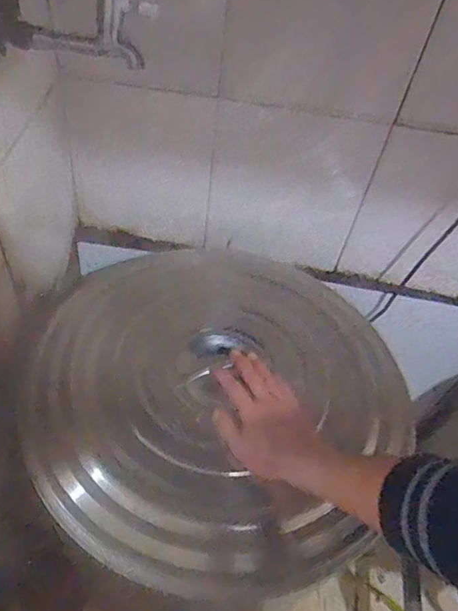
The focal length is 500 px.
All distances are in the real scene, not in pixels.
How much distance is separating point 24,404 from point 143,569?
24.6cm

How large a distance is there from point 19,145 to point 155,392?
36.5cm

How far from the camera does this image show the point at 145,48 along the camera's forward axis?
69.5 centimetres

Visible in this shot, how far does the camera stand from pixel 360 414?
26.68 inches

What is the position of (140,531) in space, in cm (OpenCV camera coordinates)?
(-10.2, 25.9, 55.0)

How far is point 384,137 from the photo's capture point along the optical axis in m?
0.761

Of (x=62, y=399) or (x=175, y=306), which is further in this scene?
(x=175, y=306)

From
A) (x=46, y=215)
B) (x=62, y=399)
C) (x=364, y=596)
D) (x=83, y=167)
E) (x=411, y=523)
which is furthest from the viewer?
(x=364, y=596)

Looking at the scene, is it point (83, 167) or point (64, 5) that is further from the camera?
point (83, 167)

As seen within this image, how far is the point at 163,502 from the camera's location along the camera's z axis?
0.573m

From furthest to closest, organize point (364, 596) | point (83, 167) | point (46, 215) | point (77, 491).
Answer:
1. point (364, 596)
2. point (83, 167)
3. point (46, 215)
4. point (77, 491)

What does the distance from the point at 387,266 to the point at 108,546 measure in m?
0.637

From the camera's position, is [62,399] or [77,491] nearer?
[77,491]

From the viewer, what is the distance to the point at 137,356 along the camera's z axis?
26.52 inches

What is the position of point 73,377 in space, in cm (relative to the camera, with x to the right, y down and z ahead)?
(-20.8, 9.7, 64.3)

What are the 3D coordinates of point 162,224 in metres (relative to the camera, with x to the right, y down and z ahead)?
(-0.127, -0.150, 0.933)

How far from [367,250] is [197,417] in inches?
17.77

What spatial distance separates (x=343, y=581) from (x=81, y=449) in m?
0.987

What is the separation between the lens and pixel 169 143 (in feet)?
2.697

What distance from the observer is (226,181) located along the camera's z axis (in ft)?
2.846

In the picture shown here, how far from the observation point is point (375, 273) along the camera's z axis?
906mm

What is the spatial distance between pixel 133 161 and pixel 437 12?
1.551 feet

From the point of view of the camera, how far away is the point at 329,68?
29.39 inches
